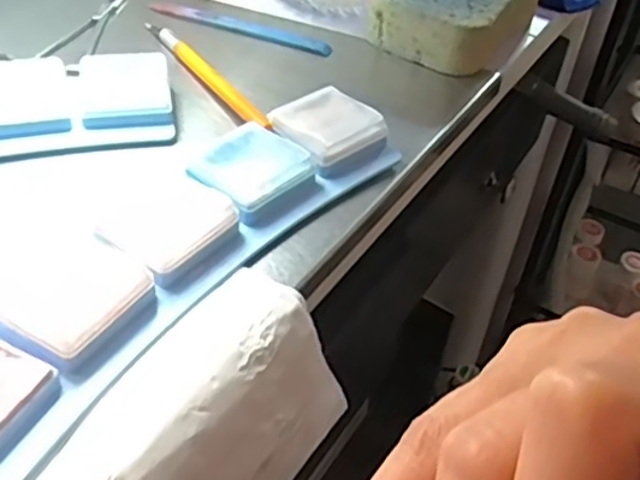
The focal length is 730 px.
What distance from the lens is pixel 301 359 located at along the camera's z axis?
28.4cm

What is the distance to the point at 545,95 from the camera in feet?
1.684

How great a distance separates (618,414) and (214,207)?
0.676 feet

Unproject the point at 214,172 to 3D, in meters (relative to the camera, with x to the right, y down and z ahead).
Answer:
(-0.044, -0.029, 0.304)

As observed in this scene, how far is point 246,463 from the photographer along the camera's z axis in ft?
0.865

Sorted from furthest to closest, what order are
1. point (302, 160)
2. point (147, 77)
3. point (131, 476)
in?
point (147, 77)
point (302, 160)
point (131, 476)

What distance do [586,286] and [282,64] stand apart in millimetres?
665

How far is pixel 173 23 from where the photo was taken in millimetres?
424

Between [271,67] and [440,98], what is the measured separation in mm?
96

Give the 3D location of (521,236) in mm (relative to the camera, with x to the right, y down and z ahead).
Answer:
(227, -5, 810)

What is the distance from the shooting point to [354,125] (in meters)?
0.333

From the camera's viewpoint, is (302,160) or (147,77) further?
(147,77)

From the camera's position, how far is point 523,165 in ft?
2.441

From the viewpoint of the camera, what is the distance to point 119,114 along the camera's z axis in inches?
13.37

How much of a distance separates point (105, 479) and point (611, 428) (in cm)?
16.3

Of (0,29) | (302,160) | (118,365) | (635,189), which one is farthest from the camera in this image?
(635,189)

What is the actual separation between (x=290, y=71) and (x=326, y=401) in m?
0.186

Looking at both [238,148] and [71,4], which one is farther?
[71,4]

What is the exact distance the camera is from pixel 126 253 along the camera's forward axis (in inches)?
10.70

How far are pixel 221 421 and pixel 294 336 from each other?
43mm

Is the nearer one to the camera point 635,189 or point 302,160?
point 302,160

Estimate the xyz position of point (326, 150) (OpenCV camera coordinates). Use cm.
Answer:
(0.3, -4.0, 31.8)

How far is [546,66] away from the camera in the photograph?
26.31 inches
